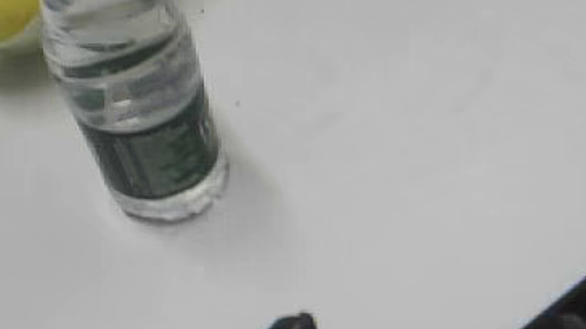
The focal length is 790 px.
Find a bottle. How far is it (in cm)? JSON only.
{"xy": [122, 60], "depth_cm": 30.7}
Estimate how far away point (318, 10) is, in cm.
48.3
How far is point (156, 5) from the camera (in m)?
0.308
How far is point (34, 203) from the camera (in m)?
0.398
